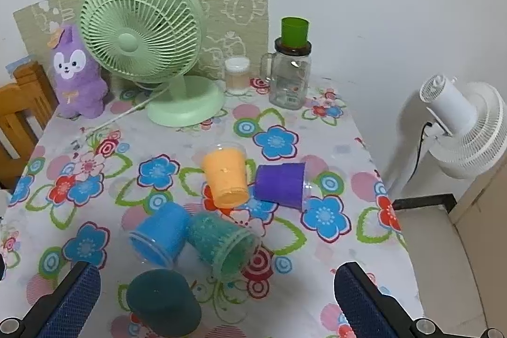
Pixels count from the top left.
(1) How wide do my fingers need to spread to hold the blue cup at pixel (157, 239)?
a: 6.2 centimeters
b: 9.9 centimeters
Solution: a
(2) What width must the gripper clear to close on the purple cup at pixel (282, 184)?
a: 4.0 centimeters
b: 7.8 centimeters
Solution: b
